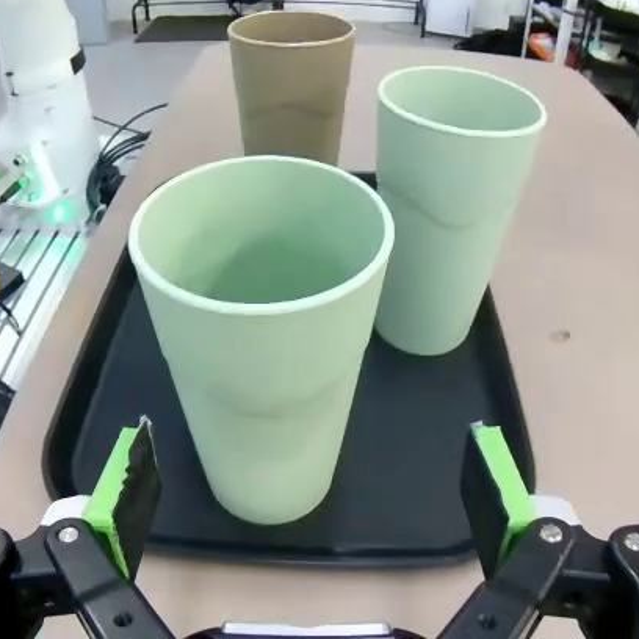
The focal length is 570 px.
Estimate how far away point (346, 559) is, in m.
0.24
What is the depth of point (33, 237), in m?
0.69
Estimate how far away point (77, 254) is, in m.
0.67
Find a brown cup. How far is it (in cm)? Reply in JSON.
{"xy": [292, 58], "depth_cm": 32.9}
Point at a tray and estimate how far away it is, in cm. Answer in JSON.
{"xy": [390, 512], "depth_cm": 26.9}
